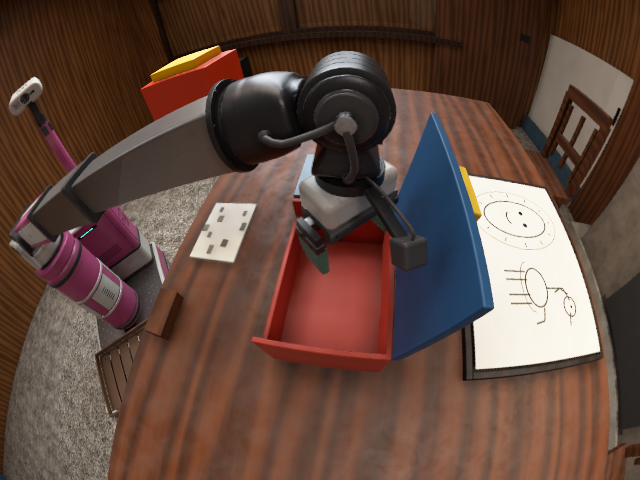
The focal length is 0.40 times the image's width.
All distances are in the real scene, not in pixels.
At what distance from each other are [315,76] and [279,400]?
1.417 feet

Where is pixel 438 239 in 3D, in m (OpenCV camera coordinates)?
(0.112, 0.000, 0.226)

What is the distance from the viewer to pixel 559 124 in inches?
37.33

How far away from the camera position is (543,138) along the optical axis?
6.032 ft

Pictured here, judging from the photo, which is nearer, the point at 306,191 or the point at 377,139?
the point at 377,139

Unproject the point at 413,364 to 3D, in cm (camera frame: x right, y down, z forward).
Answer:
(15.6, 20.8, 37.8)

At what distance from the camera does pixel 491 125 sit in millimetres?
820

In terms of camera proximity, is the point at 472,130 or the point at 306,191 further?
the point at 472,130

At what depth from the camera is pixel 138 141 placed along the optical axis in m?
0.204

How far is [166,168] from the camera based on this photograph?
221 mm

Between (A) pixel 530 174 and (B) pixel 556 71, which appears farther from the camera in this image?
(B) pixel 556 71

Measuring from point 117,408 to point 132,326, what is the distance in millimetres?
415

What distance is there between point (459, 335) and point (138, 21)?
3945 millimetres

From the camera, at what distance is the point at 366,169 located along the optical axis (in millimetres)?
208

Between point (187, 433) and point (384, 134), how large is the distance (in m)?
0.524

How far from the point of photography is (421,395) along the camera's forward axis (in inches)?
13.54

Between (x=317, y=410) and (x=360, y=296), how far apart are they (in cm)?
21.4

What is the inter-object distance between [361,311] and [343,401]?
0.159 m

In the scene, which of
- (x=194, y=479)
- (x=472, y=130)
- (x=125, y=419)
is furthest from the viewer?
(x=472, y=130)

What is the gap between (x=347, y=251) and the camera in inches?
20.32

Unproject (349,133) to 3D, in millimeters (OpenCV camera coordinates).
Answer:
(20, -71, 161)

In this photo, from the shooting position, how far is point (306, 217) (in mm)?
282

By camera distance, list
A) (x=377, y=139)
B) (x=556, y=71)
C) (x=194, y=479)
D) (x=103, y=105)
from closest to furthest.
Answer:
(x=377, y=139)
(x=194, y=479)
(x=556, y=71)
(x=103, y=105)
